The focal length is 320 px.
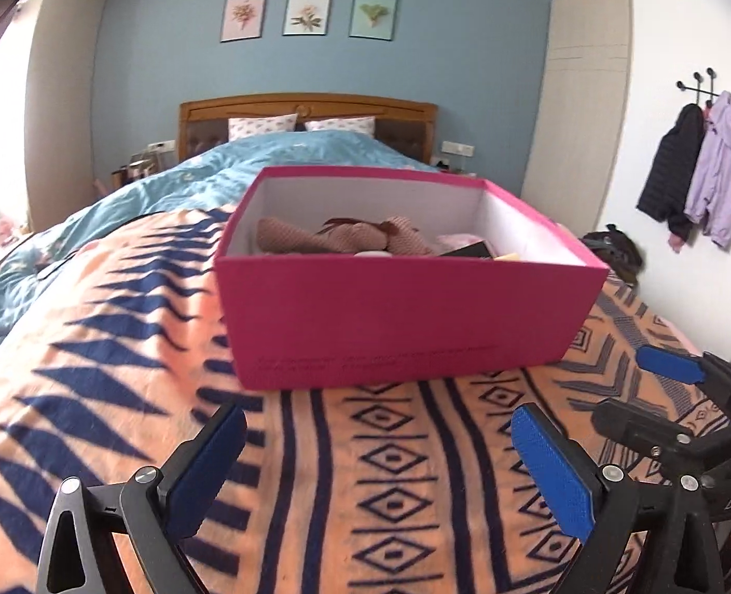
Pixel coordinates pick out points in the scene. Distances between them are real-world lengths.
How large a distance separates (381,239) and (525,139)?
98.42 inches

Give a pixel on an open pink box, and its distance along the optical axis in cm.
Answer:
[404,323], 19.9 cm

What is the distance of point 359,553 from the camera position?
0.128 m

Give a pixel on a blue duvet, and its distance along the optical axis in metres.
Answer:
[196,182], 1.166 metres

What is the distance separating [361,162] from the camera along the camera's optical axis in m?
1.500

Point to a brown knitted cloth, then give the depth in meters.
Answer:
[337,237], 0.315 meters

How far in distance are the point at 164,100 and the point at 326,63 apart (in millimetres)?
1190

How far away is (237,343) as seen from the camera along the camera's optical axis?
0.615ft

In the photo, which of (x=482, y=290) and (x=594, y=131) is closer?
(x=482, y=290)

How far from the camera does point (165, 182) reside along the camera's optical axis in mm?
1096

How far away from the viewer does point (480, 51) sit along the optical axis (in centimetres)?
170.6

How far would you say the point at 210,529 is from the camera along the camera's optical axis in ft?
0.417

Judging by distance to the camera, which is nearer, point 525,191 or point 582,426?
point 582,426

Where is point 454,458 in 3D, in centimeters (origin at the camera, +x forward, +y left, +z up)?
(18.2, -5.7, -10.4)

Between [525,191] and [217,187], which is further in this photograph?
[525,191]

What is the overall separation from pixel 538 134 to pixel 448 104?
77.9cm

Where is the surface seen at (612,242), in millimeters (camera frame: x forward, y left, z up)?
(1246, -1242, 296)

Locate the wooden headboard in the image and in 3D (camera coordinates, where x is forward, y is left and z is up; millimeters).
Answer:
(305, 110), at (1816, 403, 1225)

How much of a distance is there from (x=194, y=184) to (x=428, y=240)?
1.156 metres

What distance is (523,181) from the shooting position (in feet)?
7.561

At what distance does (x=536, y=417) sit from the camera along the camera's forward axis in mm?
88
